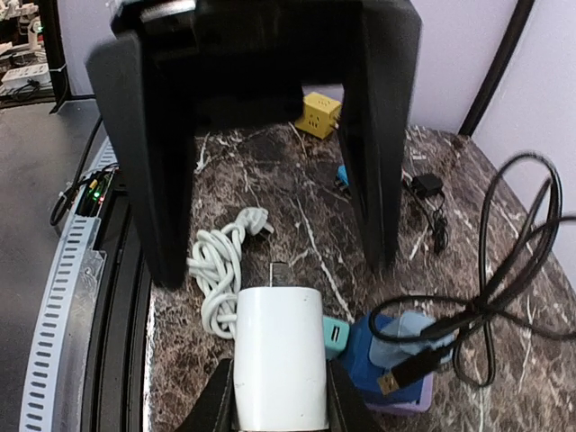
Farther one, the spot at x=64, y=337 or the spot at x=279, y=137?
spot at x=279, y=137
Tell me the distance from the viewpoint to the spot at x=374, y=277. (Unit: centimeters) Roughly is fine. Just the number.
36
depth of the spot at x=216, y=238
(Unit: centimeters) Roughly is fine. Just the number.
30
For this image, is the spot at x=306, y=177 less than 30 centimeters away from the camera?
Nope.
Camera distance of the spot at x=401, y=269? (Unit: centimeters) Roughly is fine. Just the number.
37
